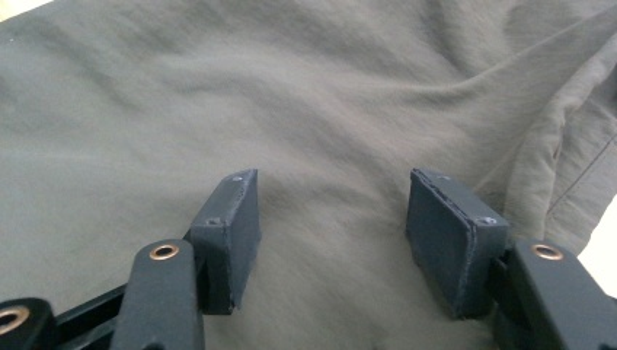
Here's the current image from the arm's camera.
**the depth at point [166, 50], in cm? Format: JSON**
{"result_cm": 15}

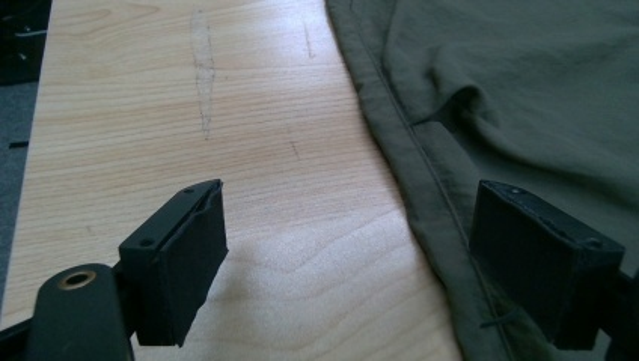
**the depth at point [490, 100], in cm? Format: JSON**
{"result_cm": 15}

